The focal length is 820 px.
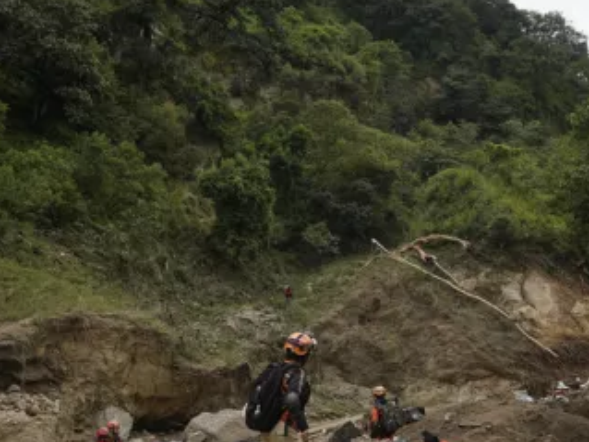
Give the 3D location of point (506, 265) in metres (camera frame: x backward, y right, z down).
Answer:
(-28.17, 7.39, 1.55)

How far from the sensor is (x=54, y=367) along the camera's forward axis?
1846cm

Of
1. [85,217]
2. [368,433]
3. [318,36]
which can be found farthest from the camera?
[318,36]

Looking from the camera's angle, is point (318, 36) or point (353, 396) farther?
point (318, 36)

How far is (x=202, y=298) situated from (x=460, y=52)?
97.0 ft

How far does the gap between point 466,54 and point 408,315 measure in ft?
85.1

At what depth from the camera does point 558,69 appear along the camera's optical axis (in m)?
48.8

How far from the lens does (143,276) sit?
23.8 m

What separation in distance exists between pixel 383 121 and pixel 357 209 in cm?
1022

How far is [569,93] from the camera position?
48.5 metres

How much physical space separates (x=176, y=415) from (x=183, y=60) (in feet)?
50.1

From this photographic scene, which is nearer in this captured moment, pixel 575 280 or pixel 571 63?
pixel 575 280

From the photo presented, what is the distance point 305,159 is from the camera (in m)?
30.8

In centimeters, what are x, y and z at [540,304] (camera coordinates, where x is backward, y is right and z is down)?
(-2747, 834, 283)

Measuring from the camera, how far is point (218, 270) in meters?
26.3

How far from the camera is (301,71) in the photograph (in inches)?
1482

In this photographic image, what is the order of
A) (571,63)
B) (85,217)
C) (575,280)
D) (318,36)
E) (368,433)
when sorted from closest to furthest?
(368,433) → (85,217) → (575,280) → (318,36) → (571,63)

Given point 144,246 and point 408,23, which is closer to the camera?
point 144,246

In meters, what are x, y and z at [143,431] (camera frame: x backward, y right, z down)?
(-20.50, -3.55, 4.98)

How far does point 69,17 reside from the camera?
26163 millimetres

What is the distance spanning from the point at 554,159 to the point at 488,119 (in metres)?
14.4

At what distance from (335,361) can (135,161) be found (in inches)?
346

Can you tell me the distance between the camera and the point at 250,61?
1394 inches
